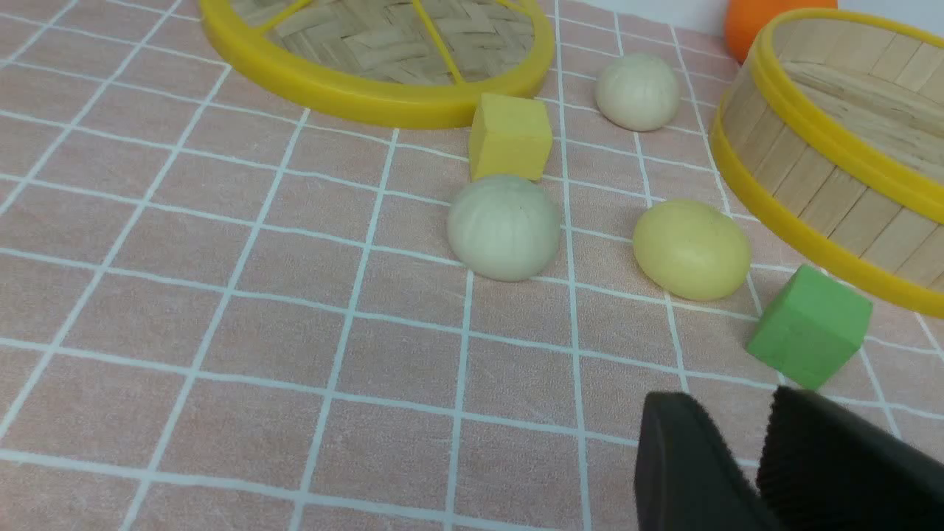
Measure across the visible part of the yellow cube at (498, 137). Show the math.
Real size ~ 4.5 cm
Endpoints: (469, 137), (552, 137)
Apparent size = 552 - 469 = 83 px
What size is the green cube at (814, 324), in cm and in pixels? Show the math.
Real size ~ 4.8 cm
Endpoints: (783, 374), (840, 283)
Apparent size = sqrt((840 - 783)**2 + (374 - 283)**2) = 107 px
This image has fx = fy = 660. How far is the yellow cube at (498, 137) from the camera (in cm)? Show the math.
Depth = focal length * real size / apparent size = 660 * 4.5 / 83 = 35.8 cm
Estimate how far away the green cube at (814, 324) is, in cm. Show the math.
Depth = focal length * real size / apparent size = 660 * 4.8 / 107 = 29.6 cm
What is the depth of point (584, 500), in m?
0.245
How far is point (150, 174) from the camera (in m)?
0.305
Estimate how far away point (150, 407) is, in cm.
23.0
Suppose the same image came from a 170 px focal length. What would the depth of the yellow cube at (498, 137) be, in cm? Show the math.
Depth = focal length * real size / apparent size = 170 * 4.5 / 83 = 9.2 cm
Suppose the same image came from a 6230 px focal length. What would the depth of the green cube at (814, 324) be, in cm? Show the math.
Depth = focal length * real size / apparent size = 6230 * 4.8 / 107 = 279.5 cm
